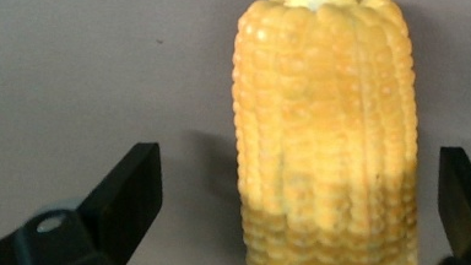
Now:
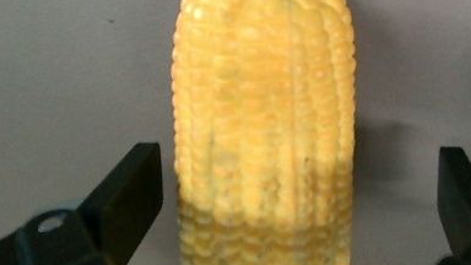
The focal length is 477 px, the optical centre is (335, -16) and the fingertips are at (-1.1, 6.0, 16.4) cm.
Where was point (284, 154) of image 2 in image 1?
[356, 172]
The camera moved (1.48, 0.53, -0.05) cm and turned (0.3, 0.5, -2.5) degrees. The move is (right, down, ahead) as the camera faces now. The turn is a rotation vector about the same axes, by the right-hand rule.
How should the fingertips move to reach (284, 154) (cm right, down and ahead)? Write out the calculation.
Same point in image 1: (356, 172)
Lens distortion: small
Without the rotation = (356, 172) rotated by (-0.3, -0.5, 2.5) degrees = (344, 175)
Disparity in x = 344 - 284 = 60 px
Pixels from centre = 344 - 335 = 9 px
Depth = (focal length · move right - pixels from centre · move ahead) / disparity = (477 · 1.48 - 9 · (-0.05)) / 60 = (705.96 - (-0.45)) / 60 = 706.41 / 60 = 11.8 cm
Right of the camera = (x - centre x) · depth / focal length = (284 - 335) · 11.8 / 477 = -1.3 cm
Down from the camera = (y - centre y) · depth / focal length = (154 - (-16)) · 11.8 / 477 = 4.2 cm
From the fingertips = (right, down, depth) - fingertips = (-1.3, 4.2, 11.8) - (-1.1, 6.0, 16.4) = (-0.2, -1.8, -4.6) cm
Between the fingers? no
